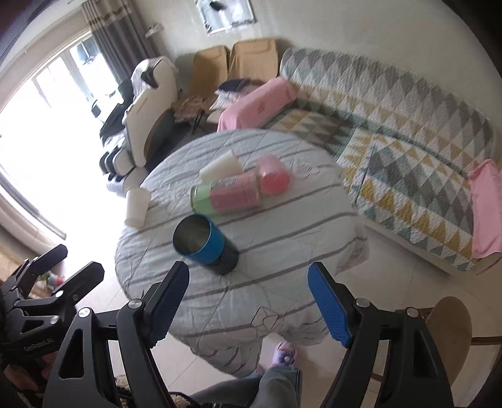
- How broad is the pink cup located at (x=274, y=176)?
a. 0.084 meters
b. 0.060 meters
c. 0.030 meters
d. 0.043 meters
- b
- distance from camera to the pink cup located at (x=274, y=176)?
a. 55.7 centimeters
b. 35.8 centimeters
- b
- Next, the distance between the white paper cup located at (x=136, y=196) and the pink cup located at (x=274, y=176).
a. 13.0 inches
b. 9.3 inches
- a
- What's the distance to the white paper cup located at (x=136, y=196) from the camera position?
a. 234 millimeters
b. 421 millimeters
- b
